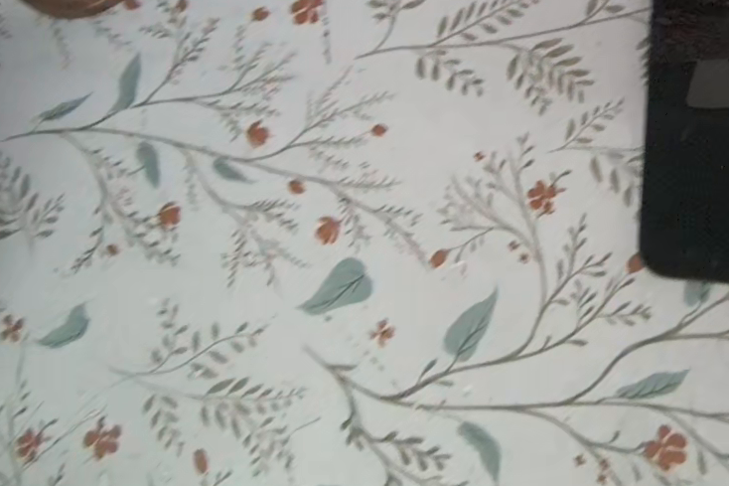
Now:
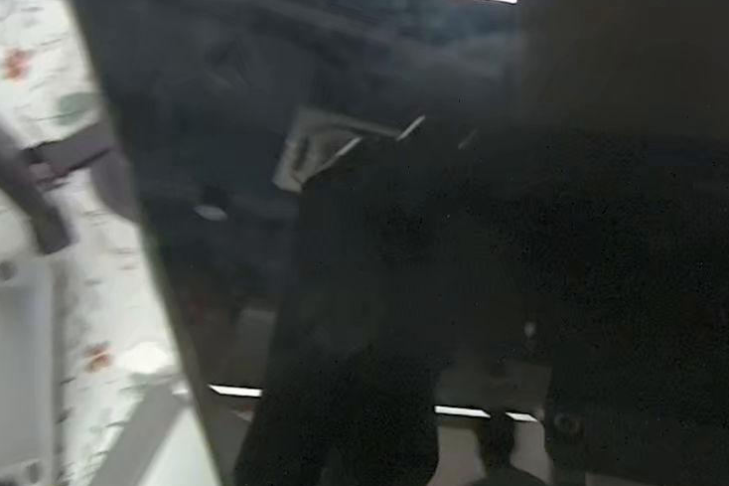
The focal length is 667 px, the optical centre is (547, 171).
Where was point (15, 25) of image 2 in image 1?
out of view
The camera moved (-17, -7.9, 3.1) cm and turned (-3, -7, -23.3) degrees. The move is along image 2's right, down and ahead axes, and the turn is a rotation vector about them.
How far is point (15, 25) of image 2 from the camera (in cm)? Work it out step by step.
Match in image 1: out of view, so can't triangulate
Depth ≈ 37.5 cm
